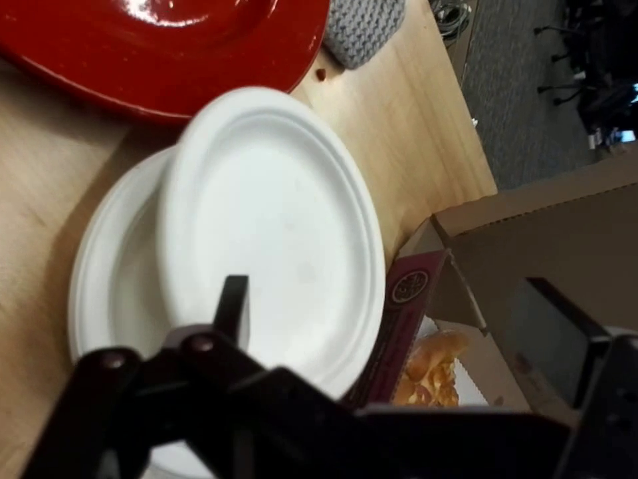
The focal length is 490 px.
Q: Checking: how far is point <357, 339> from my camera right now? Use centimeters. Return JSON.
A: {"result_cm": 28.8}
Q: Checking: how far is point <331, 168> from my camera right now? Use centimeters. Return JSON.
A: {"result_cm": 27.8}
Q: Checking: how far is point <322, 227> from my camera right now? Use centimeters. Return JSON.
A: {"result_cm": 28.7}
